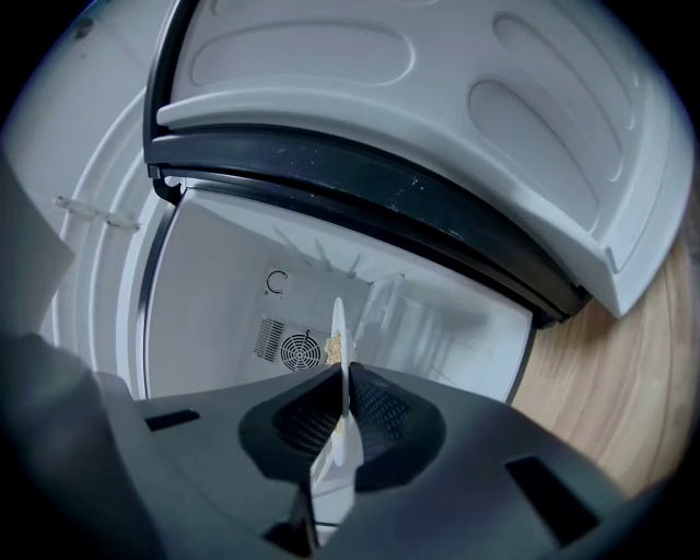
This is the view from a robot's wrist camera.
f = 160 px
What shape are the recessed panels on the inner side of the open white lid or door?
Elongated, rounded ovals

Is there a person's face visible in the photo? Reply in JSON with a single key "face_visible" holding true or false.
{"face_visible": false}

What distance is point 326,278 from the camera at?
around 0.324 m

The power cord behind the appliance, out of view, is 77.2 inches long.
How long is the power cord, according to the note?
77.2 inches

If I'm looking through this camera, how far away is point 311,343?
around 0.314 m

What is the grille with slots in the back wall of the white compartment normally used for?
It normally lets air flow through.

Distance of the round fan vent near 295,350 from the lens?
around 0.310 m

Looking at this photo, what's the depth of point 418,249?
around 0.125 m

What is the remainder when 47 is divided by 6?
The remainder is 5

